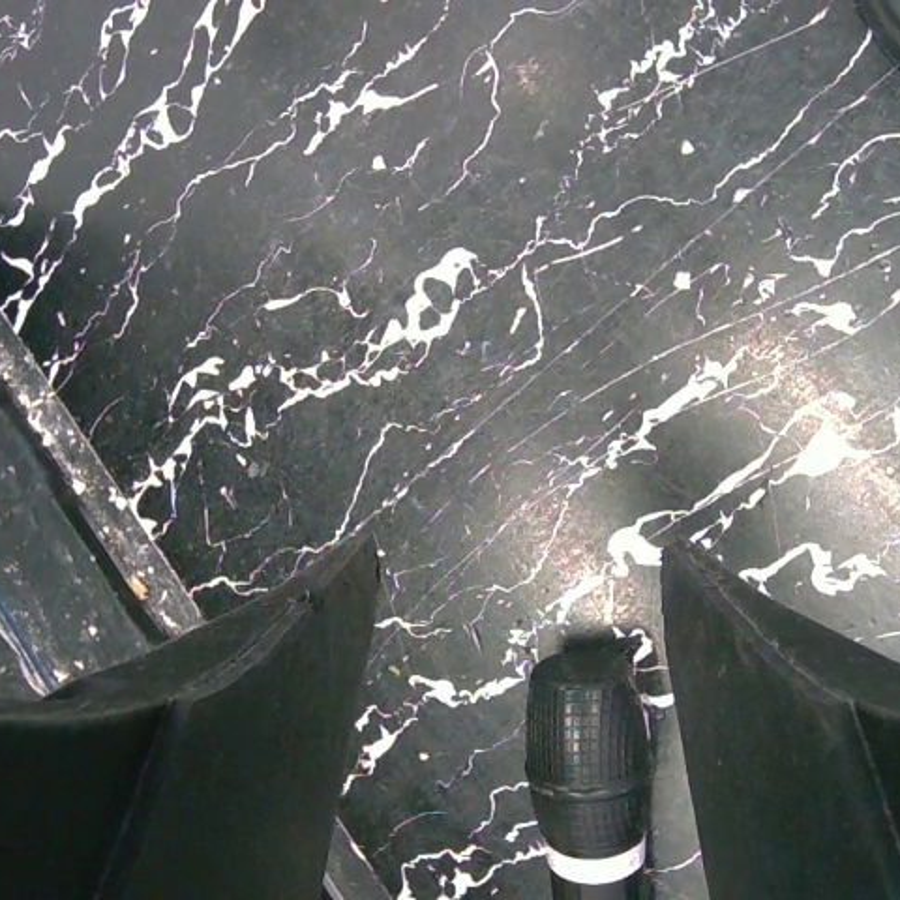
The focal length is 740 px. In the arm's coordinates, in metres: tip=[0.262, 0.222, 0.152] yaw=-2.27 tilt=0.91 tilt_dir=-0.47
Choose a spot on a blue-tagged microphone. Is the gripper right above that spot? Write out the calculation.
Blue-tagged microphone: pixel (587, 732)
Where the gripper would land: (622, 513)
Error right in the image ~ -0.005 m
Error up in the image ~ -0.071 m
Image right, in the arm's axes = (cos(yaw), sin(yaw)) = (cos(-2.27), sin(-2.27)) = (-0.644, -0.765)
Image up, in the arm's axes = (-sin(yaw), cos(yaw)) = (0.765, -0.644)
Move = error right * image right + error up * image up = -0.005 * (-0.644, -0.765) + (-0.071) * (0.765, -0.644) = (-0.051, 0.050) m
New position = tip + move = (0.262, 0.222) + (-0.051, 0.050) = (0.211, 0.272) m
Length of the move = sqrt((-0.051)**2 + 0.050**2) = 0.071 m
Lined up (within 0.02 m)? 0.071 >= 0.02, so no
